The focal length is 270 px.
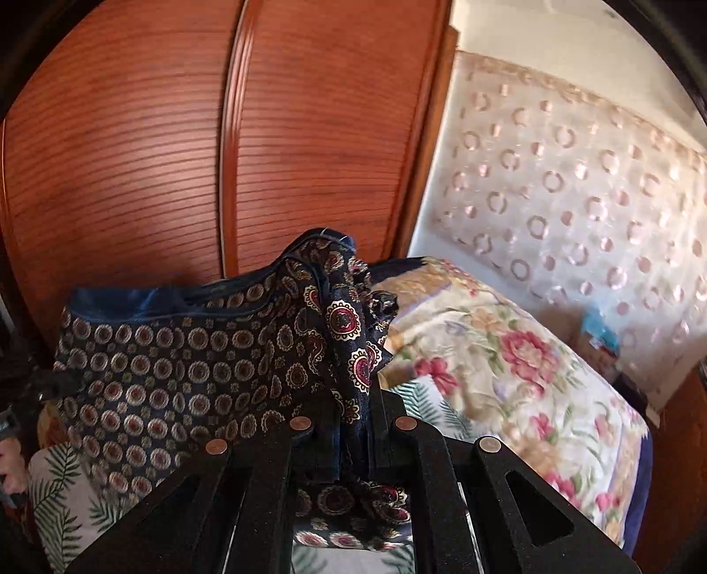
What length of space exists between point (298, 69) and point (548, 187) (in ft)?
4.385

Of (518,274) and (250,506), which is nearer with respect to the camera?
(250,506)

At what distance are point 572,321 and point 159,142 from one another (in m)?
2.076

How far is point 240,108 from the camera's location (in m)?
0.664

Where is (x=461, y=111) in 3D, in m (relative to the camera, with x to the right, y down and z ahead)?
(0.669, -1.172, 1.305)

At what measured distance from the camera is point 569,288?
121.0 centimetres

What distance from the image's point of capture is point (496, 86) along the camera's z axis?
3.530 feet

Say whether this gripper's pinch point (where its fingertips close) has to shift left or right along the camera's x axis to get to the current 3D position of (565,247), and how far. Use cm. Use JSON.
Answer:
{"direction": "right", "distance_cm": 116.3}

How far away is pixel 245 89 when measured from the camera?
634mm

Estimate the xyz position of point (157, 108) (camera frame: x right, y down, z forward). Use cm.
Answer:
(-58.4, -57.8, 50.4)

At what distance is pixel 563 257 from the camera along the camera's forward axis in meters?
1.191

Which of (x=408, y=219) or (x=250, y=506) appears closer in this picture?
(x=250, y=506)

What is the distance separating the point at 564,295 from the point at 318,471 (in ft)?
5.581

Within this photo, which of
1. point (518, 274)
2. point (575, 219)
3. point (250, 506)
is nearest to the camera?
point (250, 506)

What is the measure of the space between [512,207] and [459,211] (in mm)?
360

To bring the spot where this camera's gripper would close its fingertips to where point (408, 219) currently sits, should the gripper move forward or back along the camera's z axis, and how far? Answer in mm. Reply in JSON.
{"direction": "forward", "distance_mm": 1448}

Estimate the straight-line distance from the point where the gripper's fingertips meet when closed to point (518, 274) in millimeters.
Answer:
1660

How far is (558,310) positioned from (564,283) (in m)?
0.171

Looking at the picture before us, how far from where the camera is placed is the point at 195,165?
71.3 cm

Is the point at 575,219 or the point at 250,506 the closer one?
the point at 250,506

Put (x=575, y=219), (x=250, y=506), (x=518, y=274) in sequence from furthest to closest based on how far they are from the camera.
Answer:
(x=518, y=274)
(x=575, y=219)
(x=250, y=506)

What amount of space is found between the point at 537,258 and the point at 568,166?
580 mm

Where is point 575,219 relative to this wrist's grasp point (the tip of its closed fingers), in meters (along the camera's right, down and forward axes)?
(1.182, -0.480, 0.936)

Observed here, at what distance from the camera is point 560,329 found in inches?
51.81

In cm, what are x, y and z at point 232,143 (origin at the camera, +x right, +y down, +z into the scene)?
(-39.3, -51.7, 72.8)

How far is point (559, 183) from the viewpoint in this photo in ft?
3.505

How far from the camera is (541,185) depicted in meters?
1.156
